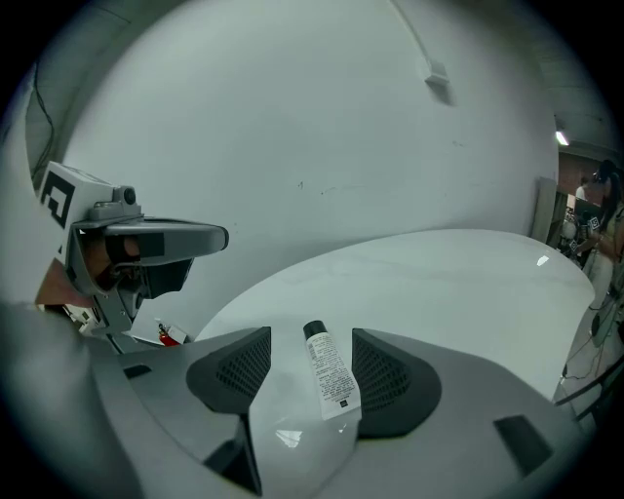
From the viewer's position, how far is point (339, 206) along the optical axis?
436 millimetres

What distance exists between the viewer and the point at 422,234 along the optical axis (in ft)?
1.439

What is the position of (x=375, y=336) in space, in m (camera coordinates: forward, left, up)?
(0.086, -0.044, -0.054)

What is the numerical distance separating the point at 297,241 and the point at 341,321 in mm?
311

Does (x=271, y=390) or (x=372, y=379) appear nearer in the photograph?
(x=372, y=379)

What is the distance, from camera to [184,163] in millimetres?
365

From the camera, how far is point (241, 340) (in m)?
0.076

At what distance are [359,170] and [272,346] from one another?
1.576 ft

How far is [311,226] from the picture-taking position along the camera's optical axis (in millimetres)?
465

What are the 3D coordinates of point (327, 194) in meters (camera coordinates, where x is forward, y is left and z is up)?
(0.421, -0.052, 0.183)

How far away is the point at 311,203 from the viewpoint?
0.433 meters

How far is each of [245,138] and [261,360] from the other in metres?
0.512

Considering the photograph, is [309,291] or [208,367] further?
[309,291]

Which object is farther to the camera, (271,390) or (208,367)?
(271,390)

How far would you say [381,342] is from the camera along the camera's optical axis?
0.254 feet

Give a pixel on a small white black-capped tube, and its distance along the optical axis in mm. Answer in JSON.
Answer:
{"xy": [330, 375], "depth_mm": 161}

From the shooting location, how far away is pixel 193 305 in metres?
0.627

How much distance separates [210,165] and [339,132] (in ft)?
1.335
